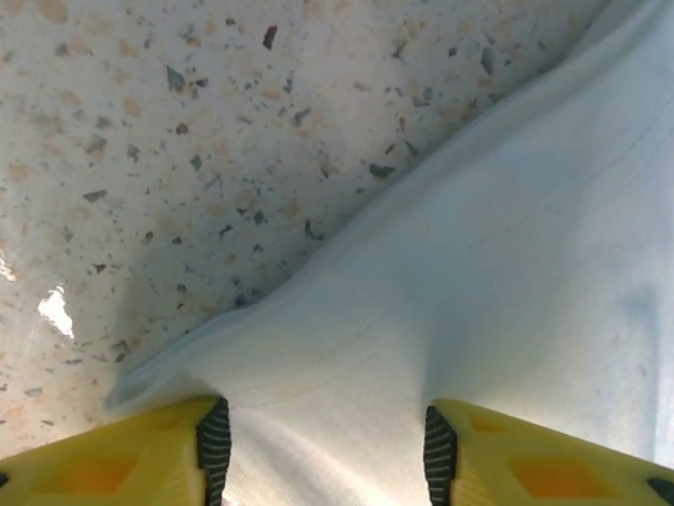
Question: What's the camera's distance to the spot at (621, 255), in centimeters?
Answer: 10.5 centimeters

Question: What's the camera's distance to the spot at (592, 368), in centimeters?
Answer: 11.5 centimeters

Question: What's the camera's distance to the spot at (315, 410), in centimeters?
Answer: 9.7 centimeters

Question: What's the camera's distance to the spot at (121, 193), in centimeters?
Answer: 7.8 centimeters

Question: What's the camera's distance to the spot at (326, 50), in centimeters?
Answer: 7.8 centimeters

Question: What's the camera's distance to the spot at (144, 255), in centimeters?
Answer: 8.3 centimeters

